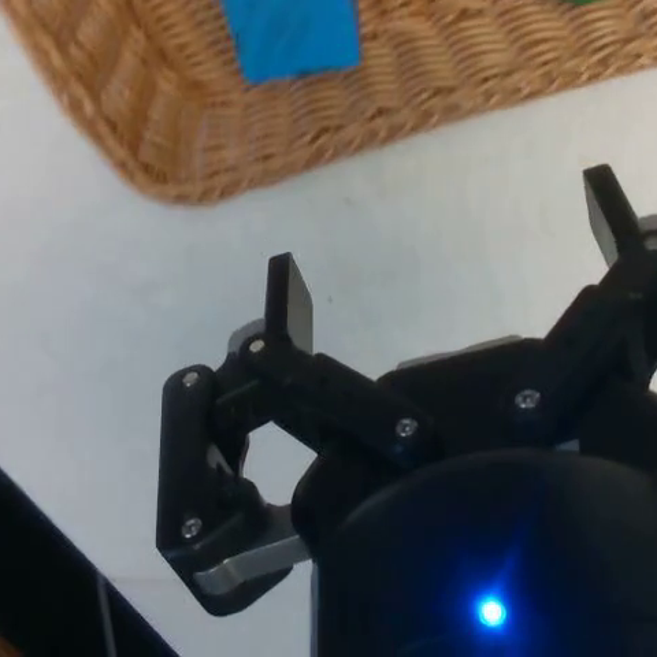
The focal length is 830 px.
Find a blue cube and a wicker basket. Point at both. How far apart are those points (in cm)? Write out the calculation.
Blue cube: at (293, 36), depth ≈ 33.3 cm
Wicker basket: at (173, 130), depth ≈ 39.9 cm
Offset across the image ≈ 6.5 cm
Depth offset = 39.9 - 33.3 = 6.6 cm
Total distance = √(offset across the image² + depth offset²) = √(6.5² + 6.6²) = 9.3 cm
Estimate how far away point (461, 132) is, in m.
0.430
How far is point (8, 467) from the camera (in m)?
0.622
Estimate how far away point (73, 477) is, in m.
0.625
